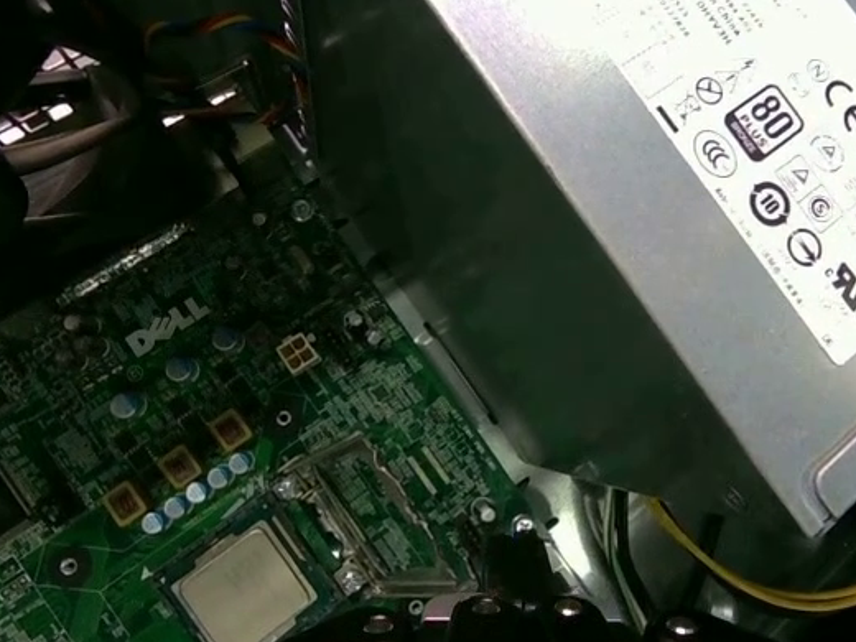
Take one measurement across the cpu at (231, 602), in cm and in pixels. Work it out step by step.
Physical span ≈ 3.4 cm
Endpoints: (196, 626), (293, 560)
Span in the image = √((293 − 196)² + (626 − 560)²) = 117 px
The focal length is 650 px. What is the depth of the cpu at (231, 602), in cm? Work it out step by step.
Depth = focal length × physical span / span in the image = 650 × 3.4 / 117 = 18.9 cm
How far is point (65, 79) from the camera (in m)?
0.143
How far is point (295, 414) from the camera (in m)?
0.214
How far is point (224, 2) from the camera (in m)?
0.153
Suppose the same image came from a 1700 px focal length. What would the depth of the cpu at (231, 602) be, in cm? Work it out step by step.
Depth = focal length × physical span / span in the image = 1700 × 3.4 / 117 = 49.4 cm
